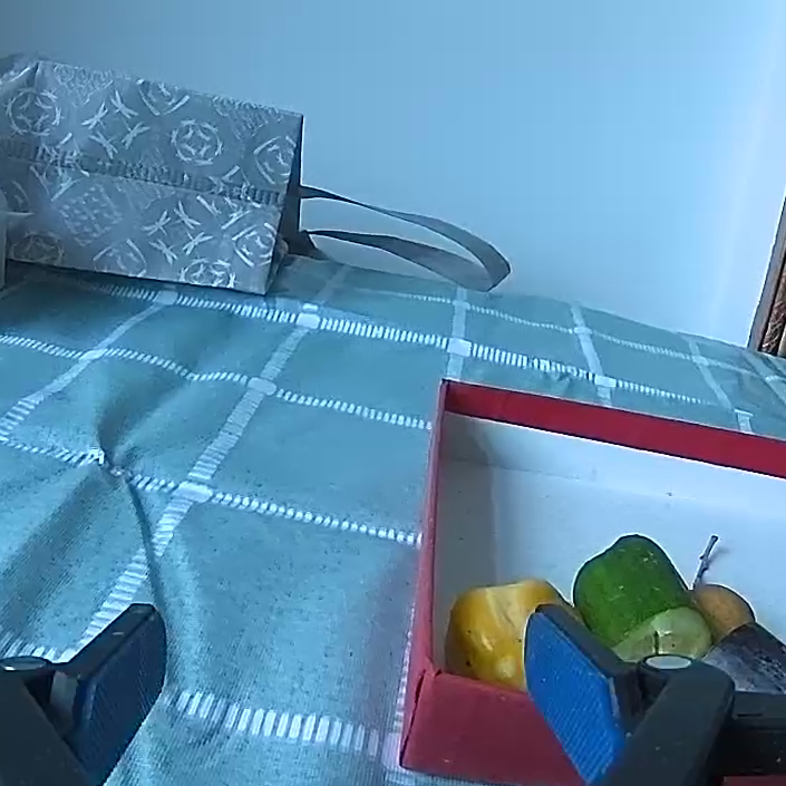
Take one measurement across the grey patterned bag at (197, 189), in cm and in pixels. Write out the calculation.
Real size: about 11.7 cm
Edge pixels: (179, 281), (216, 96)
Apparent size = sqrt((216 - 179)^2 + (281 - 96)^2) = 189 px
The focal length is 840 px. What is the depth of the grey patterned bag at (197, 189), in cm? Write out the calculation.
Depth = focal length * real size / apparent size = 840 * 11.7 / 189 = 52.0 cm
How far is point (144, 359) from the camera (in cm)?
40.7
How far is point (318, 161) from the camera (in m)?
0.769
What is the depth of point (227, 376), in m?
0.405
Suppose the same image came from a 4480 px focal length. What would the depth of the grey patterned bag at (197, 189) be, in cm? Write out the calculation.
Depth = focal length * real size / apparent size = 4480 * 11.7 / 189 = 277.3 cm
